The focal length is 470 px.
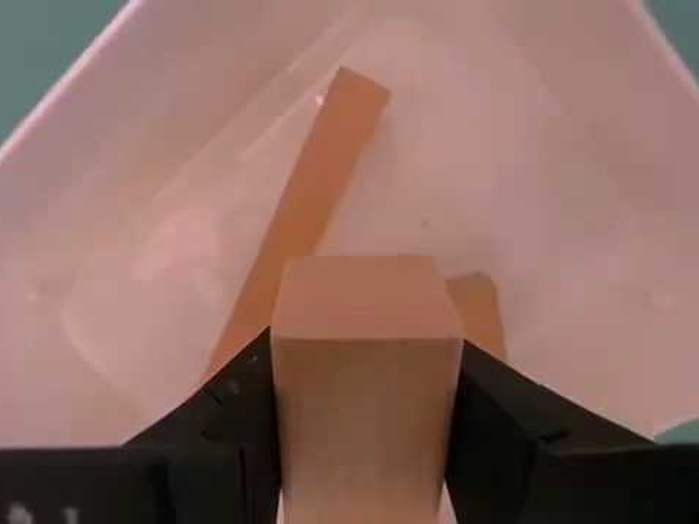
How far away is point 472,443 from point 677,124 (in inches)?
5.39

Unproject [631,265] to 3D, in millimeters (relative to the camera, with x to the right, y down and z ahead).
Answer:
(94, 1, 166)

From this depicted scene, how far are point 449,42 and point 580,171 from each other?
0.059m

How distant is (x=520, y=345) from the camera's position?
171mm

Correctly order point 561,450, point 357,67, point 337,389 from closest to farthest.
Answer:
point 561,450 < point 337,389 < point 357,67

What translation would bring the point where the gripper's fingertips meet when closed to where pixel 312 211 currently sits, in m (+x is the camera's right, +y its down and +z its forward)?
(-0.013, -0.037, 0.045)

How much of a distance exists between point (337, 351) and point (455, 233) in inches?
3.86

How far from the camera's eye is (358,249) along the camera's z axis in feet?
0.527

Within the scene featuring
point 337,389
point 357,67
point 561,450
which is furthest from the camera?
point 357,67

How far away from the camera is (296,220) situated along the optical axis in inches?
6.11

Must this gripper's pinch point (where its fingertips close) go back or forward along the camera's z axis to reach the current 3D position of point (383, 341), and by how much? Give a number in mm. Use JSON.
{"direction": "back", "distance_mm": 37}

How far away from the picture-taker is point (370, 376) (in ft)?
0.245

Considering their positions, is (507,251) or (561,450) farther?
(507,251)

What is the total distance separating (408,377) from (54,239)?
0.141 metres

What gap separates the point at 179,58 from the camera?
14.6cm

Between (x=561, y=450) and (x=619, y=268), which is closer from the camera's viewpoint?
(x=561, y=450)

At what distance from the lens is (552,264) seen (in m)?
0.165

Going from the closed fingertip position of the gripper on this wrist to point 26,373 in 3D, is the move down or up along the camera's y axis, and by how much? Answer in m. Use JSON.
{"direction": "down", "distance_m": 0.022}

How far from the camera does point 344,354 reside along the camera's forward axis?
73 millimetres

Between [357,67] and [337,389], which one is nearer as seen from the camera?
[337,389]

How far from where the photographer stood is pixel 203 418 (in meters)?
0.062

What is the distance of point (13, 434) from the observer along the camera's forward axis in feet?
0.566

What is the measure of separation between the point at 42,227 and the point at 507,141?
0.159m

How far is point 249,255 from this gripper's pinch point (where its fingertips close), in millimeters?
62

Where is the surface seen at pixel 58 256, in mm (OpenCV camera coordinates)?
(-102, -2, 157)

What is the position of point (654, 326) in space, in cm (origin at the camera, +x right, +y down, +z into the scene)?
(10.5, 2.2, 17.1)

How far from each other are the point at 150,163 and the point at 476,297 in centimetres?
11.8
